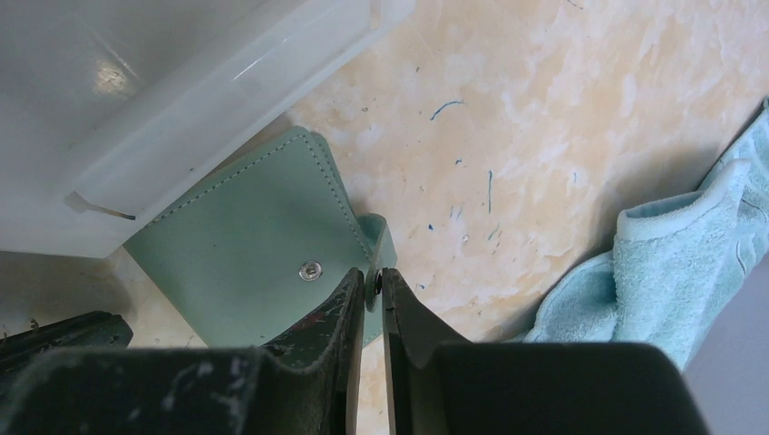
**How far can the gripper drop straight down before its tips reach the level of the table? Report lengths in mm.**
The drop is 36 millimetres.

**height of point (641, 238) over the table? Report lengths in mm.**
Its height is 30 millimetres.

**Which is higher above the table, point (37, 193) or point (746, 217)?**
It's point (37, 193).

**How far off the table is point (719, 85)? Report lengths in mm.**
It's 0 millimetres up.

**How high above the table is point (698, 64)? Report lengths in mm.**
It's 0 millimetres up.

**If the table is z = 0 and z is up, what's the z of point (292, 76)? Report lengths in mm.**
It's 37 millimetres up.

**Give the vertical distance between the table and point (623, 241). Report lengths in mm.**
It's 21 millimetres up.

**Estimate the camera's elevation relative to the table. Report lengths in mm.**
The camera is at 153 millimetres.

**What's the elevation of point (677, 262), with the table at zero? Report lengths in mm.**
Its height is 39 millimetres.

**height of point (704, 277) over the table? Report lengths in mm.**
It's 45 millimetres up.

